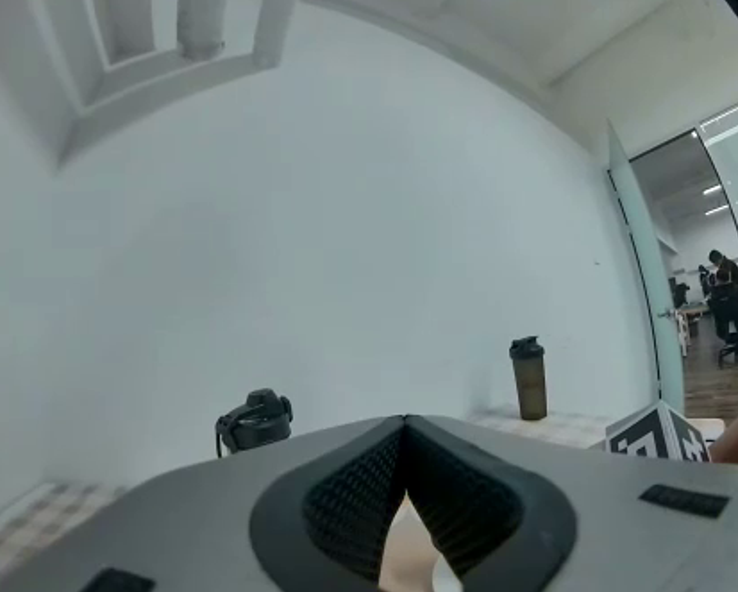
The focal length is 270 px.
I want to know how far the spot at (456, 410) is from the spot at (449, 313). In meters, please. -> About 0.295 meters.
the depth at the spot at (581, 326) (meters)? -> About 1.133 meters.
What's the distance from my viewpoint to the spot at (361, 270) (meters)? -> About 0.714 meters.
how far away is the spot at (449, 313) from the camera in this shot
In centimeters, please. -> About 80.1 centimeters.
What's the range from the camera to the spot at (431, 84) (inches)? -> About 39.8 inches.
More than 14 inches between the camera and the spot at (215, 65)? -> Yes.
